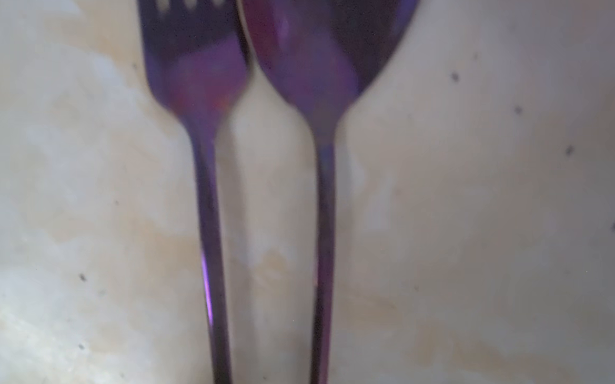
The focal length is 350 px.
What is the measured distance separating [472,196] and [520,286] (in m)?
0.027

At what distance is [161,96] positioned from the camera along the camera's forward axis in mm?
79

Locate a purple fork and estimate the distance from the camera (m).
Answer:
[204, 236], 0.085 m

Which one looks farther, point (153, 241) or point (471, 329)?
point (471, 329)

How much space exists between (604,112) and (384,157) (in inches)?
2.05

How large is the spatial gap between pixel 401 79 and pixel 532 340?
74mm

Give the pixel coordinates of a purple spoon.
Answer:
(325,18)

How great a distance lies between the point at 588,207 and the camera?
4.22 inches

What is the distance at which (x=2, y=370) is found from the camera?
76 mm

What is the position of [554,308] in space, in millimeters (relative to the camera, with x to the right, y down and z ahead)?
(63, 30, 109)

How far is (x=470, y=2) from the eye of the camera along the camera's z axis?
3.72 inches

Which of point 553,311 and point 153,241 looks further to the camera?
point 553,311

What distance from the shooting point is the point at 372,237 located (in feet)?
0.310

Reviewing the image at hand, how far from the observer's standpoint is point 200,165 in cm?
8.3

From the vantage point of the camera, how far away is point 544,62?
0.329 ft

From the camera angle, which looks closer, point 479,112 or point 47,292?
point 47,292

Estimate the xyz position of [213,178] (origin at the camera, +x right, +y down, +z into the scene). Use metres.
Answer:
(-0.023, -0.003, 0.085)

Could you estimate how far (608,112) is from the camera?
0.105 m
